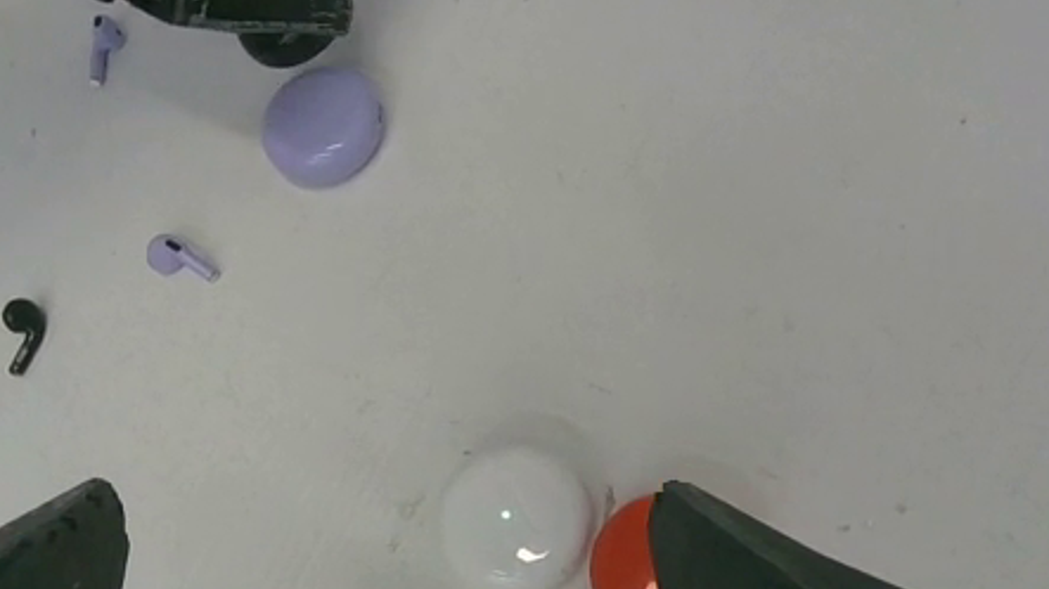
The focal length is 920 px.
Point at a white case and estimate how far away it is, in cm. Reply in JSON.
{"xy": [517, 523], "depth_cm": 29.6}
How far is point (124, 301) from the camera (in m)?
0.387
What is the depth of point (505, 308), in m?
0.332
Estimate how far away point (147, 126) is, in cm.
41.2
